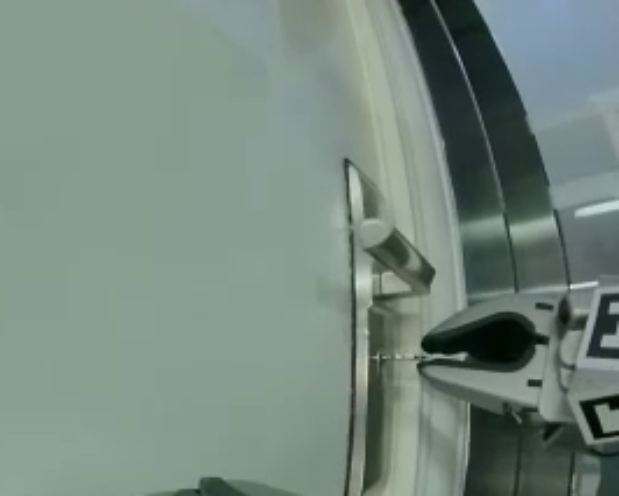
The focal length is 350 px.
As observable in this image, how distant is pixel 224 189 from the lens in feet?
0.718

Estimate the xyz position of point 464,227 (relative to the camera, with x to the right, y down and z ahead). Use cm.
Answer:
(29.7, -4.5, 70.0)

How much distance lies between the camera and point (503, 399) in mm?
249

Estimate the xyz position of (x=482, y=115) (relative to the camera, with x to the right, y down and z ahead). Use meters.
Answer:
(0.428, -0.324, 0.868)

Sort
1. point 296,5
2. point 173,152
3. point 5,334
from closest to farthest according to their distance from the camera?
1. point 5,334
2. point 173,152
3. point 296,5

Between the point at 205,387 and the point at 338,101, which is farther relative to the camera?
the point at 338,101

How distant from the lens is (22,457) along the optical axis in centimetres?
8.5

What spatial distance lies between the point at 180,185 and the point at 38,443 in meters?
0.150

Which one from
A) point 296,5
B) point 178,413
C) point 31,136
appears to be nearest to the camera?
point 31,136

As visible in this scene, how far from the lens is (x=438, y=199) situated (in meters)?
0.487

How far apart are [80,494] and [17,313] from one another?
8.2 cm

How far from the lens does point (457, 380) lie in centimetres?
27.5

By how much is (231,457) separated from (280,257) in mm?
138

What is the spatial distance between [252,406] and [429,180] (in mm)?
393

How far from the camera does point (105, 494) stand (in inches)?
4.23

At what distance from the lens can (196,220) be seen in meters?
0.193

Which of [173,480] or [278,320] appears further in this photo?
[278,320]

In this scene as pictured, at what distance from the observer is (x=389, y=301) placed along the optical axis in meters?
0.375

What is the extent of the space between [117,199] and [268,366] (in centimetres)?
13.7

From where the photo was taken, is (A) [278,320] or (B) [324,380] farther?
(B) [324,380]

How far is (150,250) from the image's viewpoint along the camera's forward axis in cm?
16.1

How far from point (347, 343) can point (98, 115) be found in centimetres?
25.6

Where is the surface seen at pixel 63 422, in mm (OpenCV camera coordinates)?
(-94, 68, 103)
